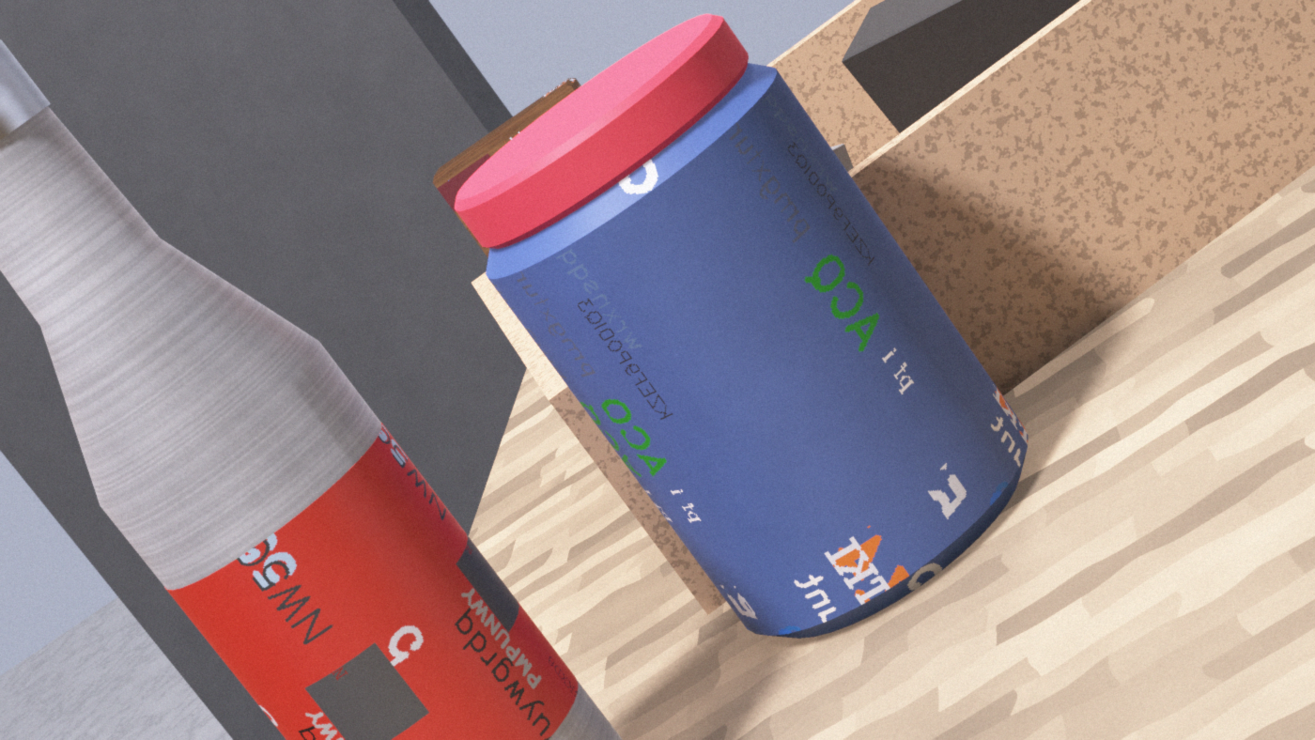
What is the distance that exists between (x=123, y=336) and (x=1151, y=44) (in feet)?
0.995

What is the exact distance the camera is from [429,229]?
289.7cm

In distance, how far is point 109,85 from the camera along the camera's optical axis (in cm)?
286.7

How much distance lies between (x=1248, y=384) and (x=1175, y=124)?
12.1 centimetres

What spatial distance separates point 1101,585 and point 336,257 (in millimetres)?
2411

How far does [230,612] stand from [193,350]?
0.057 metres

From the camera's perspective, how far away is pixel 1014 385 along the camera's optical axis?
70.2cm

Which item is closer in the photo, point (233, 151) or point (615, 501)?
point (615, 501)

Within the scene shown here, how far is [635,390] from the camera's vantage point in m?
0.608

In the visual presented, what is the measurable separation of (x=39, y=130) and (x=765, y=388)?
0.176 metres

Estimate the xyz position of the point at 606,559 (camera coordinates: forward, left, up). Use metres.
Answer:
(0.807, 0.016, -0.060)

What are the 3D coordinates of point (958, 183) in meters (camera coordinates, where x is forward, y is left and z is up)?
(0.691, -0.082, 0.051)

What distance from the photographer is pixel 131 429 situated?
537mm

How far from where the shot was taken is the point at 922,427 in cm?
61.1

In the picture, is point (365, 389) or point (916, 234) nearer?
point (916, 234)

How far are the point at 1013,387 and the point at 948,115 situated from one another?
0.077 meters

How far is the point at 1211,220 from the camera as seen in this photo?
0.703 meters

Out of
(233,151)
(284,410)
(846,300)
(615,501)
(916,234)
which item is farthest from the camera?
(233,151)

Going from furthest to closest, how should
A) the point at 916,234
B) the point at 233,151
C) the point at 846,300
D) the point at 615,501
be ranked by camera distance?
the point at 233,151
the point at 615,501
the point at 916,234
the point at 846,300

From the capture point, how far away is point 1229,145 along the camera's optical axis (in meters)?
0.701

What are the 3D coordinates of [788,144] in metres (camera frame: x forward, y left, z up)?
(0.606, -0.031, 0.054)

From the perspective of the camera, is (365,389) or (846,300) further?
(365,389)

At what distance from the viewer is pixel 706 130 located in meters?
0.594
